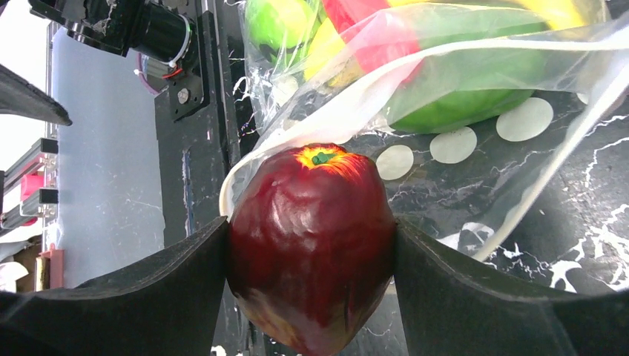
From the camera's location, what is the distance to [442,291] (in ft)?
0.287

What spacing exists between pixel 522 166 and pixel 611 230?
0.054 metres

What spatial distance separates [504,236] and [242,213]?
16.6 centimetres

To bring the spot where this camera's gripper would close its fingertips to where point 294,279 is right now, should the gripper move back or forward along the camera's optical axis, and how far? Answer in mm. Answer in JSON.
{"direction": "back", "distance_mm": 41}

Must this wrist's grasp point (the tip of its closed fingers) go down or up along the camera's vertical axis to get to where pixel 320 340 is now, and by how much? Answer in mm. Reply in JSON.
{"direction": "down", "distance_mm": 40}

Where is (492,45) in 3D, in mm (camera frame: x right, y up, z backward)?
(76, 58, -136)

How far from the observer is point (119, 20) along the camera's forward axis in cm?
32.5

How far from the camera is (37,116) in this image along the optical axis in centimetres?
13.9

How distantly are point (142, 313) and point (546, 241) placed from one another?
0.209 m

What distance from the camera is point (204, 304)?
0.359 ft

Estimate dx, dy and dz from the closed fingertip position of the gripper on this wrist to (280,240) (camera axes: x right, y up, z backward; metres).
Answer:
(-0.004, -0.002, 0.041)

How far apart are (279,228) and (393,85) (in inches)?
3.54

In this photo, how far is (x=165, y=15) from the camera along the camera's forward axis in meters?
0.369

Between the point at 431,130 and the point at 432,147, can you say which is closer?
the point at 431,130

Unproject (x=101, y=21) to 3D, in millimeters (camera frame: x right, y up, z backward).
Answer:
(-212, 158, -315)

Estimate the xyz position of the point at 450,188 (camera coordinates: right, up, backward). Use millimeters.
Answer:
(93, -5, -220)

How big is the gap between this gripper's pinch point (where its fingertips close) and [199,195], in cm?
26.5

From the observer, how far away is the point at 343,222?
108 millimetres

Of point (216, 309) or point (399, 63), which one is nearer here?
point (216, 309)

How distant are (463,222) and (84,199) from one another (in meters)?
0.620

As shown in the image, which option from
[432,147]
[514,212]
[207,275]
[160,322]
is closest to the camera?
[160,322]

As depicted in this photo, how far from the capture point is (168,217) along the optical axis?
0.407 metres

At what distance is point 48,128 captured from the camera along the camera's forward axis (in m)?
0.717

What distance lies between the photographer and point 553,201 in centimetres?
18.6

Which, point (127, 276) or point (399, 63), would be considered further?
point (399, 63)

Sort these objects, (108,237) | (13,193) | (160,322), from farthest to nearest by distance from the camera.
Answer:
1. (13,193)
2. (108,237)
3. (160,322)

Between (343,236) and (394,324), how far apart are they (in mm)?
159
